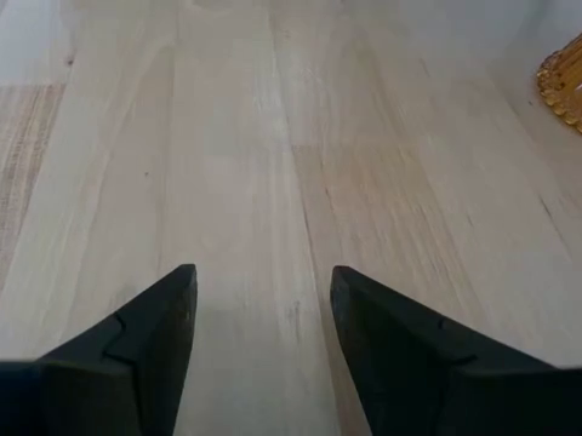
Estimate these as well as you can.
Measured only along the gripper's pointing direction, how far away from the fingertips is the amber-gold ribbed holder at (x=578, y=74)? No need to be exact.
7 cm

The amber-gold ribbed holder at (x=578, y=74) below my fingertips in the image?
no

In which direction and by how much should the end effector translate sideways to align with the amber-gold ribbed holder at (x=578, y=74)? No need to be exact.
right 13 cm

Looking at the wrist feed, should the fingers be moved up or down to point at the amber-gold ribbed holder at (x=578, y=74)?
up

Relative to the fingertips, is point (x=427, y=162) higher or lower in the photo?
higher

